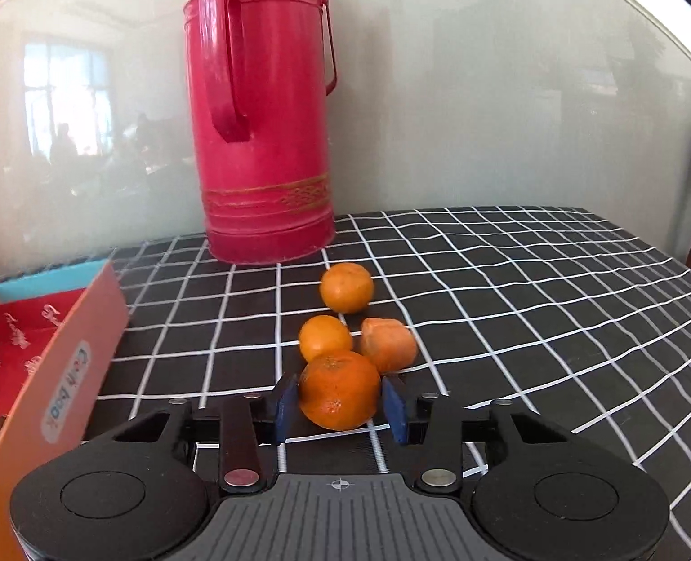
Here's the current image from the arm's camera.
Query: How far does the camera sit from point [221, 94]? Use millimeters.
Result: 221
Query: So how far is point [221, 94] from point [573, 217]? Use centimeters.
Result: 54.6
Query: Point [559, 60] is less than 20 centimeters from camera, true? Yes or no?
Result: No.
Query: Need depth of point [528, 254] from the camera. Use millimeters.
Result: 336
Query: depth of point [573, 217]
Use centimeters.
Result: 47.0
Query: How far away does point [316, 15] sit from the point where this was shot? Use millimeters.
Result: 252
